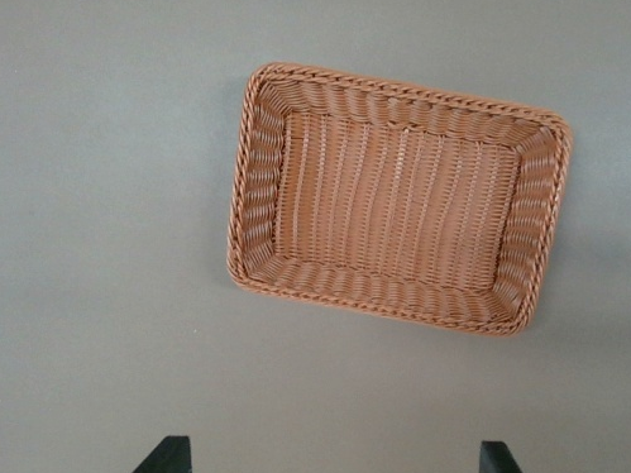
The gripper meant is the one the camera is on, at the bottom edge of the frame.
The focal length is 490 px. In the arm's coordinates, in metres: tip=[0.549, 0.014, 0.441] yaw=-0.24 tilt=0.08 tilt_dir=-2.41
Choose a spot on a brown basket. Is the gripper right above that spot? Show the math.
Brown basket: at (392, 200)
Going straight down, the gripper lands at: (375, 277)
Error right in the image ≈ 0.021 m
Error up in the image ≈ 0.091 m
Image right, in the arm's axes = (cos(yaw), sin(yaw)) = (cos(-0.24), sin(-0.24)) = (0.971, -0.238)
Image up, in the arm's axes = (-sin(yaw), cos(yaw)) = (0.238, 0.971)
Move = error right * image right + error up * image up = 0.021 * (0.971, -0.238) + 0.091 * (0.238, 0.971) = (0.042, 0.083) m
Goal = tip + move = (0.549, 0.014) + (0.042, 0.083) = (0.591, 0.097) m
Length of the move = sqrt(0.042^2 + 0.083^2) = 0.093 m
Lined up (within 0.02 m)? 0.093 >= 0.02, so no
